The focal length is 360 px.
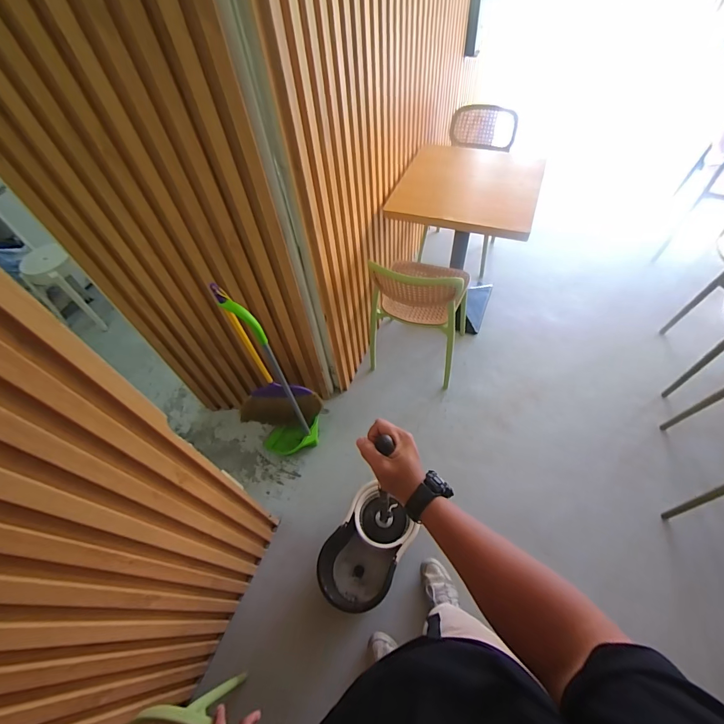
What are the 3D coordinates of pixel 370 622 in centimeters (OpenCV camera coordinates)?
(2.9, 89.0, 124.5)

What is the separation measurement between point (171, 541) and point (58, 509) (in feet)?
1.035

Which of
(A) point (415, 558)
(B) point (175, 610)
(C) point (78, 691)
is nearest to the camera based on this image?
(C) point (78, 691)

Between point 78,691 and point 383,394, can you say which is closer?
point 78,691

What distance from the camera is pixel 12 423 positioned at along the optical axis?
0.482 meters

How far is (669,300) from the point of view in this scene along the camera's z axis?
192.5cm

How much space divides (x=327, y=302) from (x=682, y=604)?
165.1cm

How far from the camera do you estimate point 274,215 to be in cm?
101.6

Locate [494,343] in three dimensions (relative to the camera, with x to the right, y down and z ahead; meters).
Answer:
(0.687, -0.098, 1.893)

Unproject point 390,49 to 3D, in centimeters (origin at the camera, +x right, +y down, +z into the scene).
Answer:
(9.8, -108.1, 125.9)

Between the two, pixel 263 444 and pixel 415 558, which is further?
pixel 263 444

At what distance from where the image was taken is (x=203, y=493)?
0.936 m

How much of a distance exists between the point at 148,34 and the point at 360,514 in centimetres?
138.4

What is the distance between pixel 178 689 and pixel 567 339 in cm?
208.4

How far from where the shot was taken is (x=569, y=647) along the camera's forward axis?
0.370 meters

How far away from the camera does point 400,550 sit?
1245mm

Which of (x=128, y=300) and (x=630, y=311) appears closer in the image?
(x=128, y=300)

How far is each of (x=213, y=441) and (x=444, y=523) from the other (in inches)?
59.12

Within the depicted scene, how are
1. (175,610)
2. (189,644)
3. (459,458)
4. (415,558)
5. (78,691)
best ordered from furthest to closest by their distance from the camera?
(459,458)
(415,558)
(189,644)
(175,610)
(78,691)

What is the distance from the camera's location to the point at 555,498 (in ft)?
4.992

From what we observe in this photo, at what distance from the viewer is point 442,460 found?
1.647 m

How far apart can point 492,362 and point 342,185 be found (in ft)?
3.704

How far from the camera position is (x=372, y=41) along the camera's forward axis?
1.096 m
